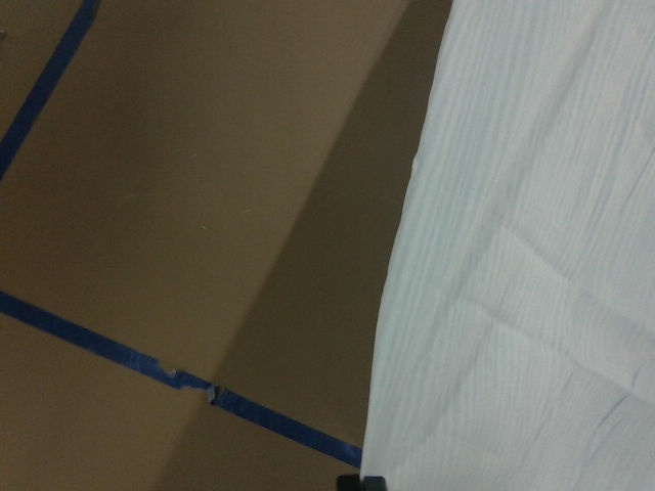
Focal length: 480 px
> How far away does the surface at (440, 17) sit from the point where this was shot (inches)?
11.3 in.
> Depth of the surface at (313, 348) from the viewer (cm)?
26.4 cm.
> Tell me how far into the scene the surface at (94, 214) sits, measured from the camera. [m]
0.255 m.
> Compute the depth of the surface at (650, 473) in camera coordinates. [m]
0.267 m.
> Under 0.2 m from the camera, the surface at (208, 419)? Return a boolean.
False
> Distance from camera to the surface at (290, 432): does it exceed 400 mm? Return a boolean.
False
